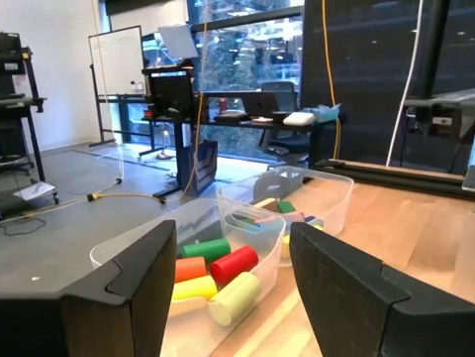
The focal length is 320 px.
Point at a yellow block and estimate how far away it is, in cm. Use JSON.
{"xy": [232, 301], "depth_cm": 32.2}
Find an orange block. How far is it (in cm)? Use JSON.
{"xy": [190, 266], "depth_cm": 37.8}
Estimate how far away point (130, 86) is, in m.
3.957
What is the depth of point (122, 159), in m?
4.415
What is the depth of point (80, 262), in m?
2.041
